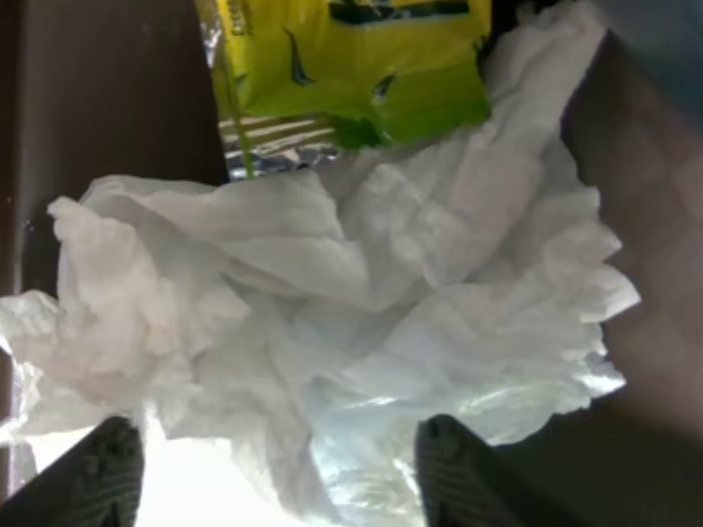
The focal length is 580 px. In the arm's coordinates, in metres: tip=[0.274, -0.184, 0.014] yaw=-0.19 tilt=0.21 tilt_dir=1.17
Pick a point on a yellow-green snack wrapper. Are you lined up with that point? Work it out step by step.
Yellow-green snack wrapper: at (349, 18)
Going straight down, the gripper lands at: (267, 448)
Gap right in the picture ≈ 0.010 m
Gap up in the picture ≈ 0.067 m
Picture right, in the arm's axes = (cos(yaw), sin(yaw)) = (cos(-0.19), sin(-0.19)) = (0.982, -0.189)
Picture up, in the arm's axes = (-sin(yaw), cos(yaw)) = (0.189, 0.982)
Move = gap right × picture right + gap up × picture up = 0.010 × (0.982, -0.189) + 0.067 × (0.189, 0.982) = (0.022, 0.064) m
Target = tip + move = (0.274, -0.184) + (0.022, 0.064) = (0.296, -0.120) m
Length of the move = √(0.022² + 0.064²) = 0.068 m
Lined up (within 0.02 m)? 0.068 ≥ 0.02, so no
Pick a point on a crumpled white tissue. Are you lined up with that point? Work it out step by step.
Crumpled white tissue: at (340, 323)
Going straight down, the gripper lands at: (267, 448)
Gap right in the picture ≈ 0.011 m
Gap up in the picture ≈ 0.021 m
Picture right, in the arm's axes = (cos(yaw), sin(yaw)) = (cos(-0.19), sin(-0.19)) = (0.982, -0.189)
Picture up, in the arm's axes = (-sin(yaw), cos(yaw)) = (0.189, 0.982)
Move = gap right × picture right + gap up × picture up = 0.011 × (0.982, -0.189) + 0.021 × (0.189, 0.982) = (0.015, 0.019) m
Target = tip + move = (0.274, -0.184) + (0.015, 0.019) = (0.289, -0.165) m
Length of the move = √(0.015² + 0.019²) = 0.024 m
Lined up (within 0.02 m)? 0.024 ≥ 0.02, so no
